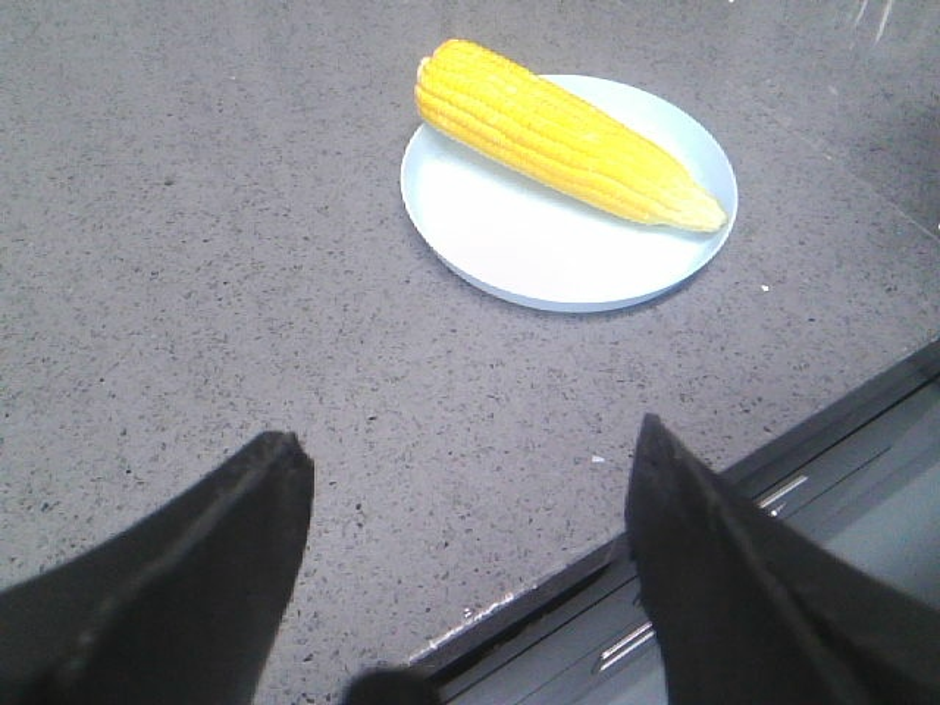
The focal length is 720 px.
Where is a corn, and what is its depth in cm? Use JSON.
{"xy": [475, 94], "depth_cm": 38.1}
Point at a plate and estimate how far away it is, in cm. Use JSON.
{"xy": [526, 243], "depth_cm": 38.1}
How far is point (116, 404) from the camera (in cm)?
32.4
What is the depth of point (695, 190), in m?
0.372
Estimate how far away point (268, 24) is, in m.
0.511
